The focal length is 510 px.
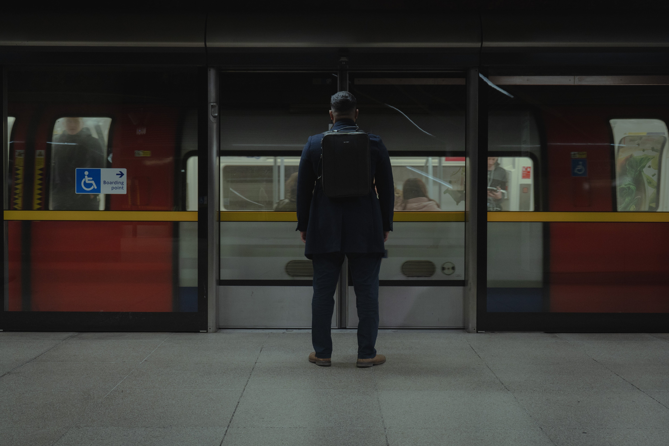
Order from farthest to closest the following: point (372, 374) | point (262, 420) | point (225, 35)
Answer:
point (225, 35)
point (372, 374)
point (262, 420)

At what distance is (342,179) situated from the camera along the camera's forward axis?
321 centimetres

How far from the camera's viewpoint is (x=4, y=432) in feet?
8.00

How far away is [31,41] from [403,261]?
359 centimetres

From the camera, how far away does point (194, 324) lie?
4352 mm

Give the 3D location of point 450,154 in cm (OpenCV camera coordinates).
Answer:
(102, -60, 448)

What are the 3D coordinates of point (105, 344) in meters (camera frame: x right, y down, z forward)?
(-1.79, 0.95, 3.98)

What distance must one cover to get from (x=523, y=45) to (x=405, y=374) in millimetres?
2801

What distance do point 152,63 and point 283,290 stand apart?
7.24 feet

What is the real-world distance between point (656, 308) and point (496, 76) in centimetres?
244

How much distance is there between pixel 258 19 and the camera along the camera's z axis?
4.19m

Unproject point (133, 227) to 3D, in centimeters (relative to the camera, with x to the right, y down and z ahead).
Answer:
(-172, 4, 437)

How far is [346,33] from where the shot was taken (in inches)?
164

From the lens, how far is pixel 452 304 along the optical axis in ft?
14.6

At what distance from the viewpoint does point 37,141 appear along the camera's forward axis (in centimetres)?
433

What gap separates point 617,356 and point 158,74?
13.9 ft

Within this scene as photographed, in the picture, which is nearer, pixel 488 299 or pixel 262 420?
pixel 262 420

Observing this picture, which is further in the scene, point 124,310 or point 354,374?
point 124,310

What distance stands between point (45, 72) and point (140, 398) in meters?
3.01

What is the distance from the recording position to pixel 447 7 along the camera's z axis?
4.82 metres

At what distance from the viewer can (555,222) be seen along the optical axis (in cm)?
438

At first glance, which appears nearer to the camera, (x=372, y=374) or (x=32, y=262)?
(x=372, y=374)

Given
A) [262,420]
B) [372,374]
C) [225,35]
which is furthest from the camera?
[225,35]
